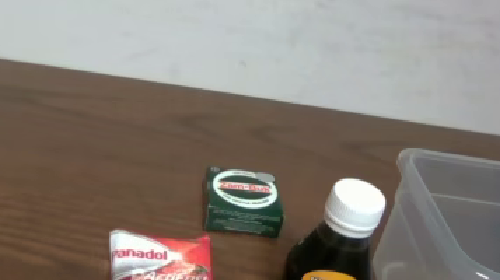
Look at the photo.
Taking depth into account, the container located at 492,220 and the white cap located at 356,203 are 0.182 metres apart.
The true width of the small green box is 0.062 metres.
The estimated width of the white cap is 0.028 metres.
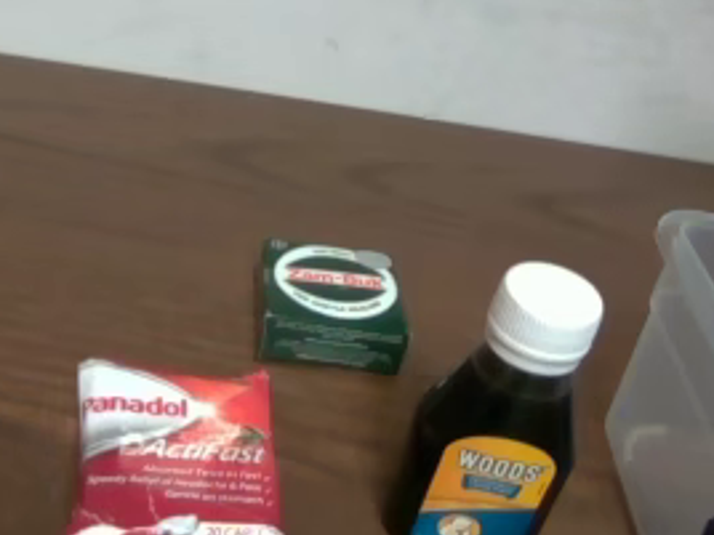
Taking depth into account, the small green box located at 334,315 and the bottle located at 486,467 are 0.114 metres apart.
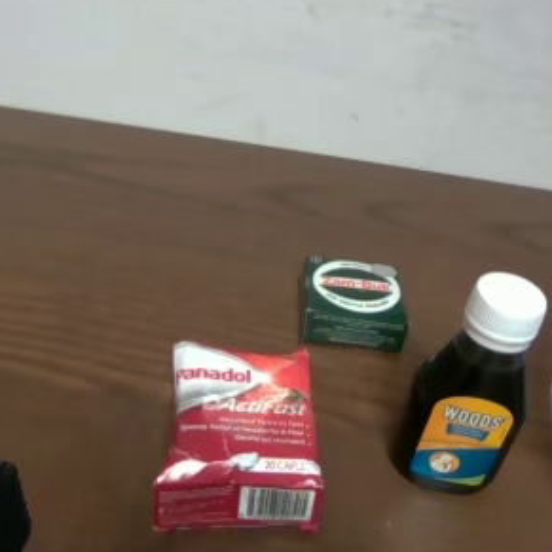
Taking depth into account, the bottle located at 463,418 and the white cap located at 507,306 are 0.058 metres apart.
